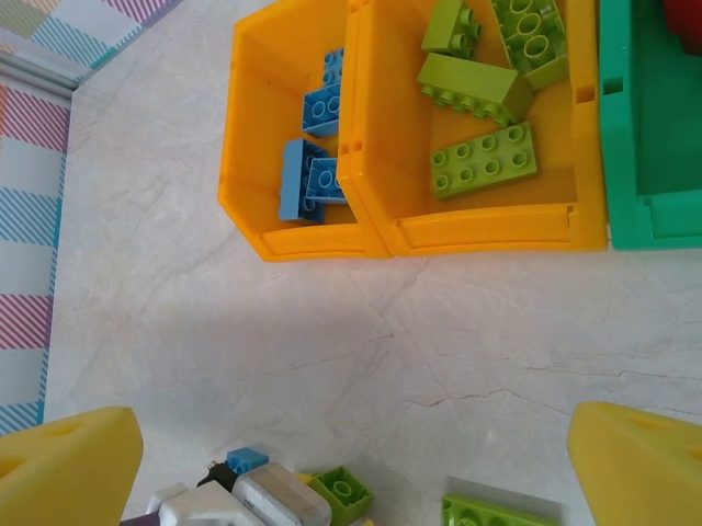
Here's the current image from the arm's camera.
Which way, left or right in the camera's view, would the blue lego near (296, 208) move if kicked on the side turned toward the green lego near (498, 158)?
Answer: left
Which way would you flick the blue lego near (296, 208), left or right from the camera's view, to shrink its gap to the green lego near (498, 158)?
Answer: right
